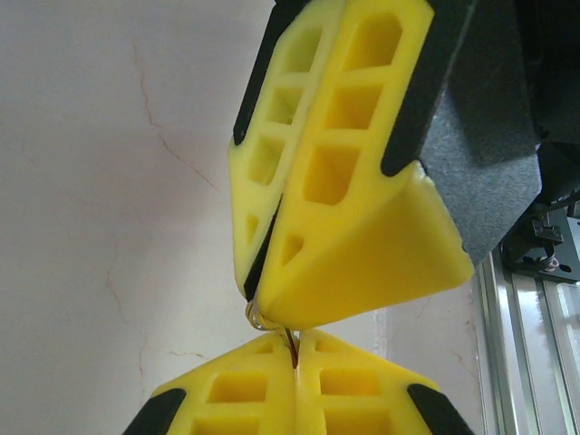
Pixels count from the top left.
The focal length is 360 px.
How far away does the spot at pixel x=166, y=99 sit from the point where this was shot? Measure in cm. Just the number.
31.6
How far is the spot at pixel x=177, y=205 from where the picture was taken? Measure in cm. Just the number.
27.0
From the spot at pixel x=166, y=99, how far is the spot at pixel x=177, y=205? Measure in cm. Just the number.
11.0
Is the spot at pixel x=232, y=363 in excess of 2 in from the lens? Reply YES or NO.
YES.
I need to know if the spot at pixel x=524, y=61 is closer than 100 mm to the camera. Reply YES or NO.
YES.
